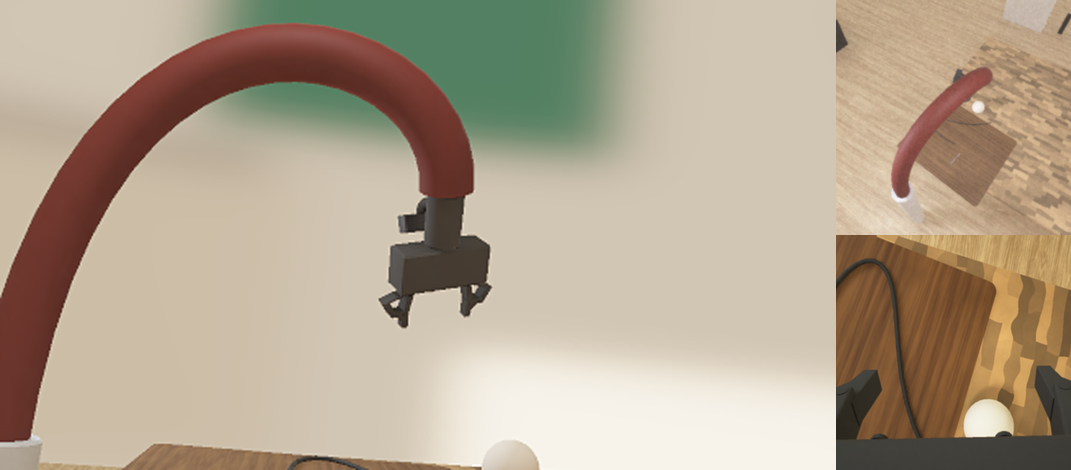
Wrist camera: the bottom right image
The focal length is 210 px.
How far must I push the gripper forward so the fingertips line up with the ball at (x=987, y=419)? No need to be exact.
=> around 10cm
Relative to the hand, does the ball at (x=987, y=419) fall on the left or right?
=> right
